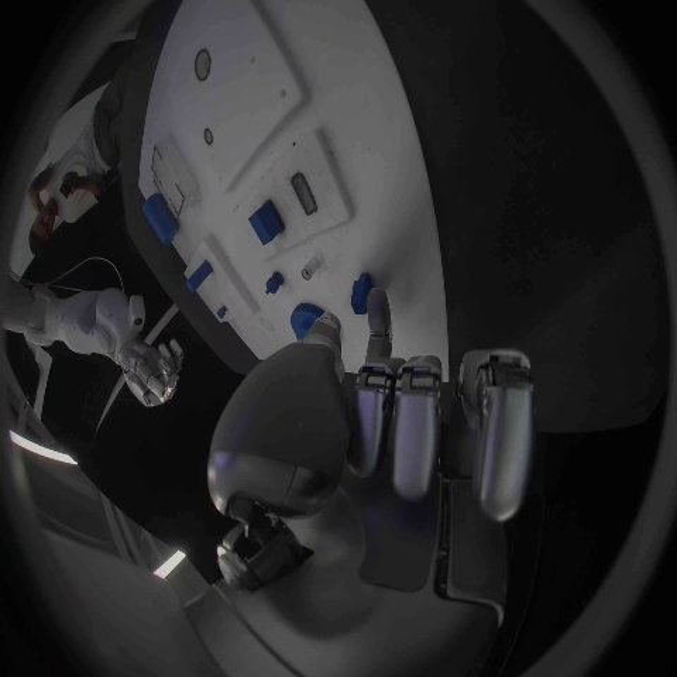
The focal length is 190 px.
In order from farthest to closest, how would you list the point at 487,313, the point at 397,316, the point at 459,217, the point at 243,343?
the point at 243,343, the point at 397,316, the point at 487,313, the point at 459,217

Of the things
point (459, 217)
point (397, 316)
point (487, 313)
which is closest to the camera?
point (459, 217)

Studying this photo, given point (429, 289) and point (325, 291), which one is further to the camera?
point (325, 291)

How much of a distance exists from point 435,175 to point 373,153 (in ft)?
0.124

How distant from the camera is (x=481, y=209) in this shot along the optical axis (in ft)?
0.283

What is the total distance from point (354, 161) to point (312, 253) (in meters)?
0.075

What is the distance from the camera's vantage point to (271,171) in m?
0.110

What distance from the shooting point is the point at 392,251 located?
12.9 centimetres

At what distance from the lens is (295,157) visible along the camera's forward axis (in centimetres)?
9.9

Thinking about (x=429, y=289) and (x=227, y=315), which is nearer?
(x=429, y=289)

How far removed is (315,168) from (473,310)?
143 mm

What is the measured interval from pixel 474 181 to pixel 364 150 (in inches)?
2.58

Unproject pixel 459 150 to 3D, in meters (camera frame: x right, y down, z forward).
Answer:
(0.064, -0.082, 0.072)

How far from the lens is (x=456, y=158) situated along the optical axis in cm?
7.6

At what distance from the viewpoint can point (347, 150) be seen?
0.094 metres

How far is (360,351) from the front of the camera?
22.5 cm

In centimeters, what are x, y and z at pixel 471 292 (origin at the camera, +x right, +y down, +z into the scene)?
(9.9, -2.8, 12.4)

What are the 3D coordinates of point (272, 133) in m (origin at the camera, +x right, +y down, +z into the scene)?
(-0.045, -0.108, 0.093)

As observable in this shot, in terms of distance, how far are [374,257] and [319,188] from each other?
0.186ft

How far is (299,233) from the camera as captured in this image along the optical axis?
0.139 m

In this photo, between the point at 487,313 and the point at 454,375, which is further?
the point at 454,375

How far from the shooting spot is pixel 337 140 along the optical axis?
92 mm

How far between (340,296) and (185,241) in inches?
10.65
